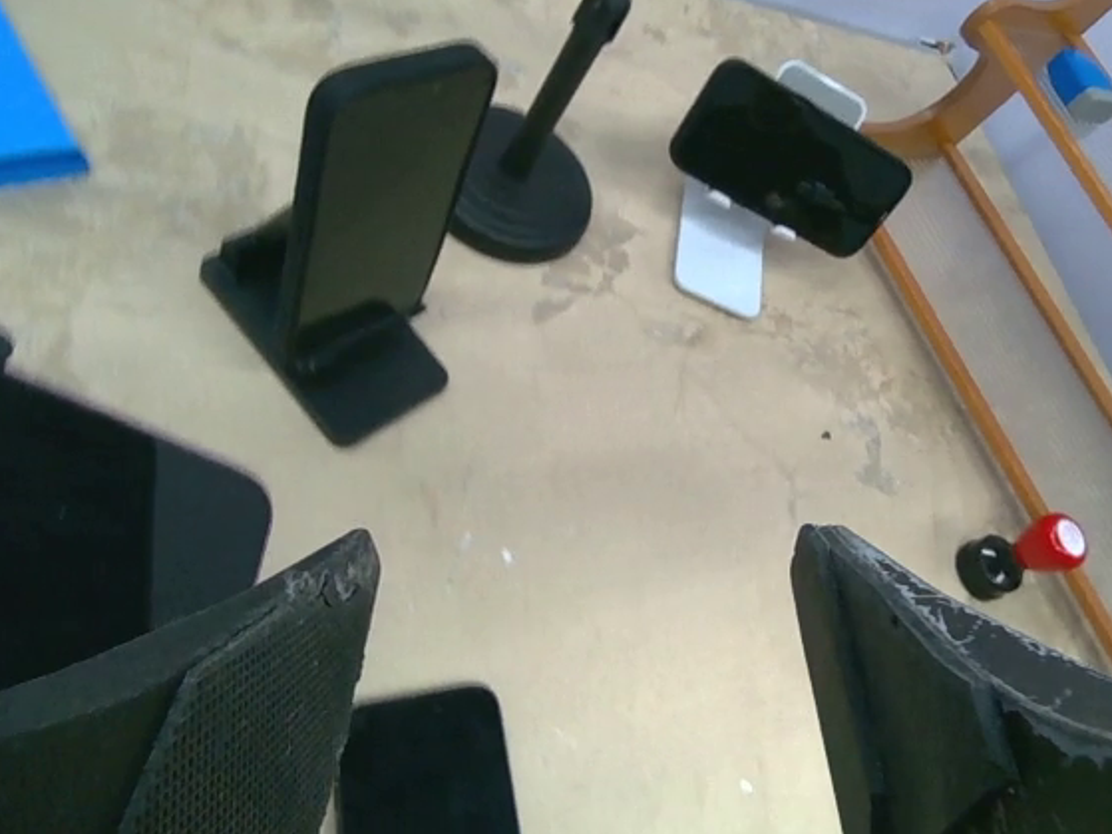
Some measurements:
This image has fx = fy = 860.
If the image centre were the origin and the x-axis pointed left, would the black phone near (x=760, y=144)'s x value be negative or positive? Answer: negative
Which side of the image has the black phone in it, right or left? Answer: right
